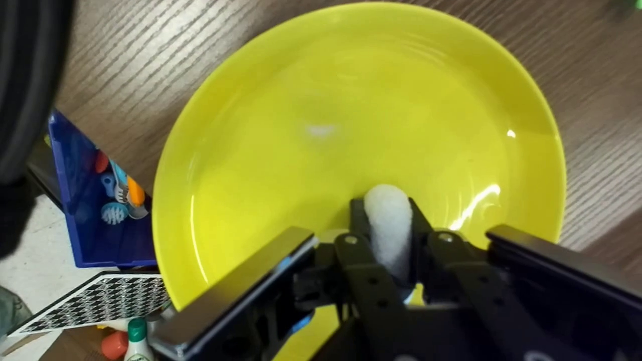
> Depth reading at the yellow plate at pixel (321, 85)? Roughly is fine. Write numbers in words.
one hundred fifty-nine millimetres
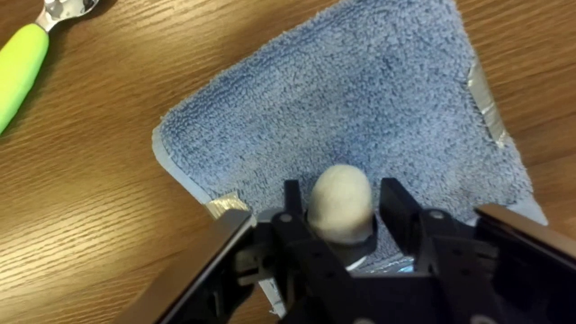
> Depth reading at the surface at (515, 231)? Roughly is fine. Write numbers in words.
one hundred eight millimetres
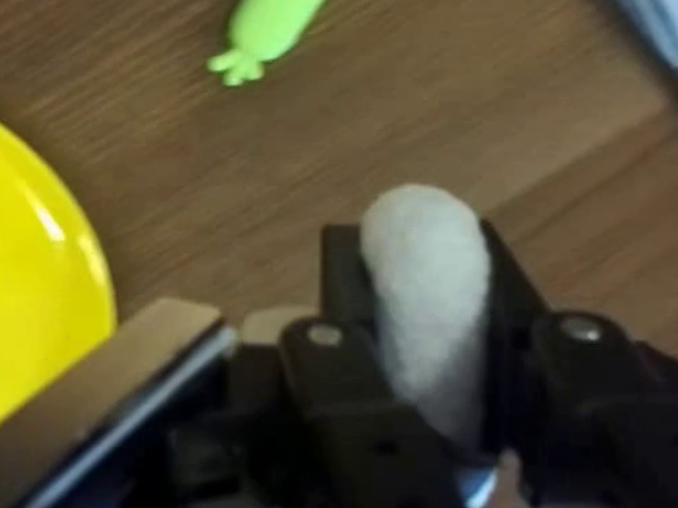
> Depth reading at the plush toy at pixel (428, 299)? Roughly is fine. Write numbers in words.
one hundred forty-nine millimetres
